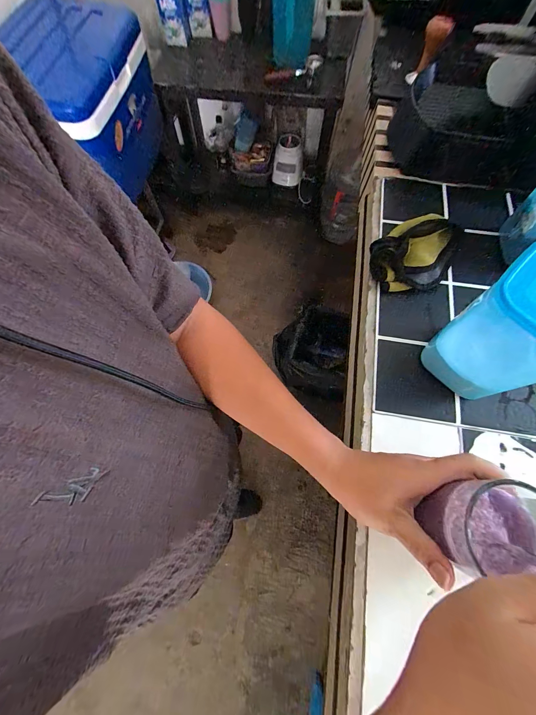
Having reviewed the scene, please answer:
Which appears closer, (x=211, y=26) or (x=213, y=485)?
(x=213, y=485)

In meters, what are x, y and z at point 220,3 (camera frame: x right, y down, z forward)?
(-0.189, -1.413, 1.141)

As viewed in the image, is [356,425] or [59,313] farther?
[356,425]

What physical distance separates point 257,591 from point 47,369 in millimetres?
1313

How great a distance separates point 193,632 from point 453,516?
4.335ft

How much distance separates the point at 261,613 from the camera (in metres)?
1.069

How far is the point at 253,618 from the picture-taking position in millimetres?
1064

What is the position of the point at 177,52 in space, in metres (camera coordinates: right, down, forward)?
(-0.392, -1.314, 1.234)

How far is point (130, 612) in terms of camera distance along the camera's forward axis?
0.260m

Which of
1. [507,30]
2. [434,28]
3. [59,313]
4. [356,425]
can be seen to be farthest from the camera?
[434,28]

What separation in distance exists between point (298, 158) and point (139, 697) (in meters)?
2.343

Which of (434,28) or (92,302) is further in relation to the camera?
(434,28)

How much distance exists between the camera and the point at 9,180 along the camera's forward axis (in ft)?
0.464

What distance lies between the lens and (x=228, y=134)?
153.4cm

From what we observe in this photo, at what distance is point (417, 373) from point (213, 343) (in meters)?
0.255

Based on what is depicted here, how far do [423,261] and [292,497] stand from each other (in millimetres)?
1107

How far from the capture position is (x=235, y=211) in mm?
1703

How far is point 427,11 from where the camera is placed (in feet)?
1.736

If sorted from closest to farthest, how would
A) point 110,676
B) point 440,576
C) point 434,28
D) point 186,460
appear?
point 440,576, point 186,460, point 434,28, point 110,676

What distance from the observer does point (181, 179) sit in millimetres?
1540

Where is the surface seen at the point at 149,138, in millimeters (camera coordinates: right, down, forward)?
(-529, -976, 1273)

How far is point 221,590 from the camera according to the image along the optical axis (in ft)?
3.732

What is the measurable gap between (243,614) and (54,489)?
127.6cm
